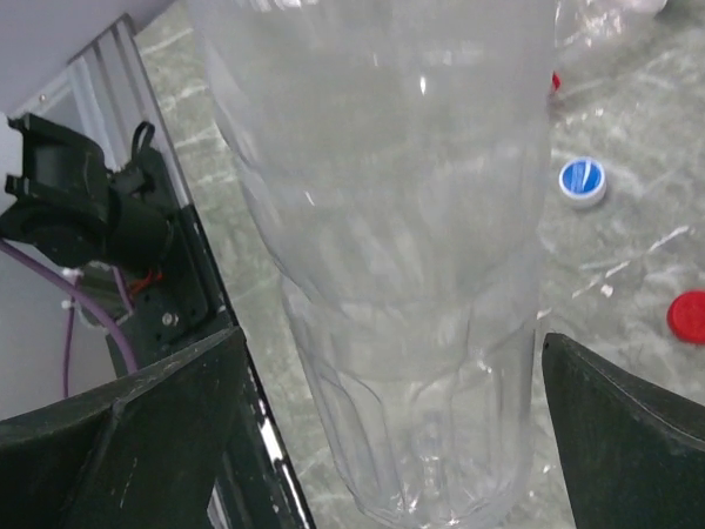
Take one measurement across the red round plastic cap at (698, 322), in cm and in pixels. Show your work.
True span ≈ 3.1 cm
Edge pixels: (698, 290), (698, 343)
Span in pixels = 343 − 290 = 53 px
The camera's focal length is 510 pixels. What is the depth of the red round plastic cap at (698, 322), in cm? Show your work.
Distance = focal length × true span / span in pixels = 510 × 3.1 / 53 = 29.8 cm
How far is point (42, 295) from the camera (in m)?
0.51
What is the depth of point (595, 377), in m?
0.11
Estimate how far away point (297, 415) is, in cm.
38.3
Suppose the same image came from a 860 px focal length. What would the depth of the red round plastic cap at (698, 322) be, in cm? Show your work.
Distance = focal length × true span / span in pixels = 860 × 3.1 / 53 = 50.3 cm
